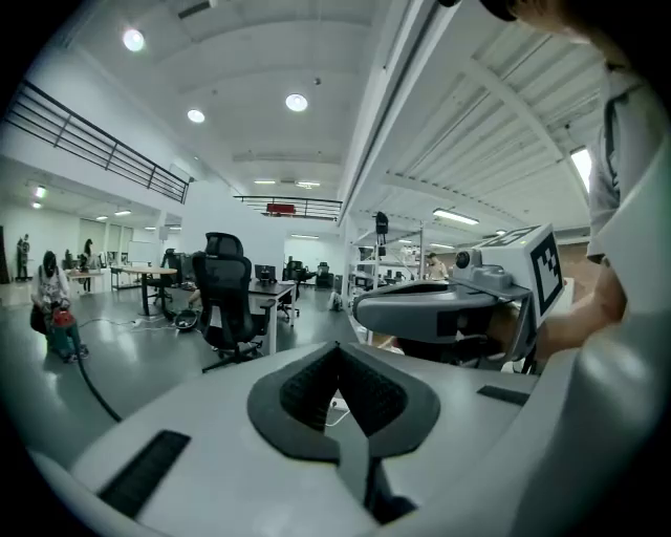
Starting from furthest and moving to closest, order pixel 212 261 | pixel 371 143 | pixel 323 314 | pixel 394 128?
1. pixel 323 314
2. pixel 371 143
3. pixel 394 128
4. pixel 212 261

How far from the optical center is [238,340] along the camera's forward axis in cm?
100.1

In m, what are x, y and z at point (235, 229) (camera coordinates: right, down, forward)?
(-3.145, -1.120, 4.427)

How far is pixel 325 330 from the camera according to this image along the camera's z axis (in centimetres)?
246.6

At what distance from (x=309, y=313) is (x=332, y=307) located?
563mm

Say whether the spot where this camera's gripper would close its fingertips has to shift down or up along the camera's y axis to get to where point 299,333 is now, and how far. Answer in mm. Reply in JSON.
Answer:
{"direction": "down", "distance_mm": 1003}

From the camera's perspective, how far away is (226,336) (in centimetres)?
95.8

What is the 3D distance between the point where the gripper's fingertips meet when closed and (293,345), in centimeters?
211.9

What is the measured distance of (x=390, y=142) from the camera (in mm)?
1384

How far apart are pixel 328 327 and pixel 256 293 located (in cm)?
159.0

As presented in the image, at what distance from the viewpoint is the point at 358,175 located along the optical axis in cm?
260.5

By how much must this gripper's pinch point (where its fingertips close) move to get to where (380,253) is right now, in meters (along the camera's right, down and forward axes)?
(0.494, -0.183, 1.632)

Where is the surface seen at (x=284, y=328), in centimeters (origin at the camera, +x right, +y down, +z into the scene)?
(-82.5, 104.1, 239.5)

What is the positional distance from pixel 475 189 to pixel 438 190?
2.497 feet

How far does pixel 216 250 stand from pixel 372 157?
2.016 metres

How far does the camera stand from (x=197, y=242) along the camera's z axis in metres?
4.218

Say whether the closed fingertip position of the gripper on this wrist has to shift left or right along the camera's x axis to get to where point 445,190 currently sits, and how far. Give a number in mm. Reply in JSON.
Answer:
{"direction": "right", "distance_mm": 1993}

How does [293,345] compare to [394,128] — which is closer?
[394,128]

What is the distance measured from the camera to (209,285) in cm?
95.9

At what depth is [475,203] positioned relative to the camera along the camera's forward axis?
97.97 inches

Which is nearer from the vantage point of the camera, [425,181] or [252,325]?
[252,325]

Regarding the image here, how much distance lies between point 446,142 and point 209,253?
2727 millimetres

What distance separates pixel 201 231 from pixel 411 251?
5949mm

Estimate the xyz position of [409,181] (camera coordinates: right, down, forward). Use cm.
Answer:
(124.0, -139.3, 234.0)

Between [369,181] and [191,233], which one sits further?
[191,233]

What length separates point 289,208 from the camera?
251.20 inches

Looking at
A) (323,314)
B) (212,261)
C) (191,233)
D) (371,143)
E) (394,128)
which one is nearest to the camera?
(212,261)
